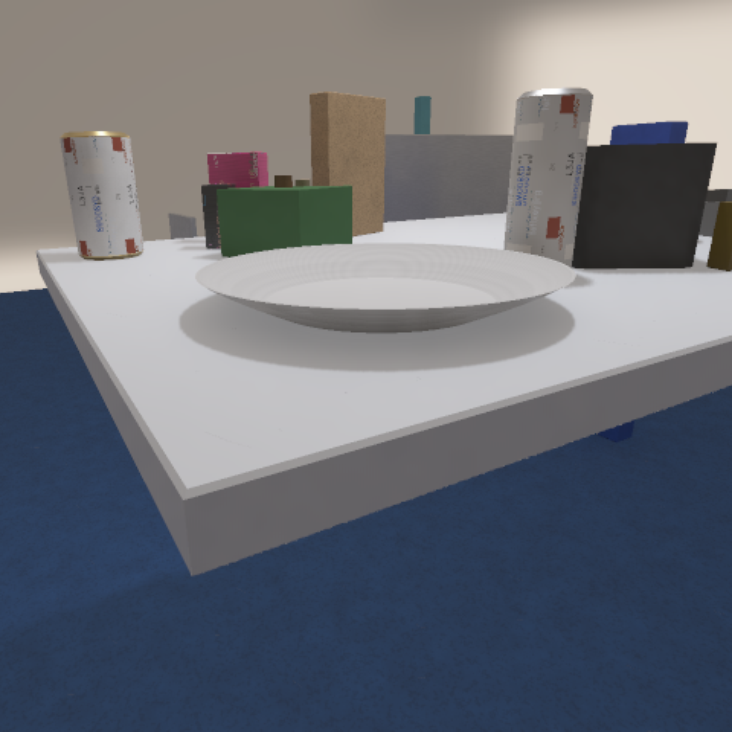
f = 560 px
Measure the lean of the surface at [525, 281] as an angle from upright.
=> 63 degrees.
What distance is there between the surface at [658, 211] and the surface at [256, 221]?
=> 34 cm.
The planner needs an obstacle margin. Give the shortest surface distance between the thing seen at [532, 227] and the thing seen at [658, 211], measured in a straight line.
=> 1 cm.
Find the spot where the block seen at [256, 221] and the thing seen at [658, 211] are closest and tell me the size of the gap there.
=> 18 cm.
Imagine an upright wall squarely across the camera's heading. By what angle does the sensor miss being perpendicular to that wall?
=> 71 degrees.
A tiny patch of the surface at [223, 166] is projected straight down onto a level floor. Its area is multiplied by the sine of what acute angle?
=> 0 degrees.
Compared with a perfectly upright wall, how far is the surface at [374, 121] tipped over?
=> 0 degrees.
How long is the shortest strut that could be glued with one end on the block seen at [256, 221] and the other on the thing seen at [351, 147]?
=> 6 cm.
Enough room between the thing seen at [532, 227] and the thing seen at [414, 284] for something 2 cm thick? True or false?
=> True.
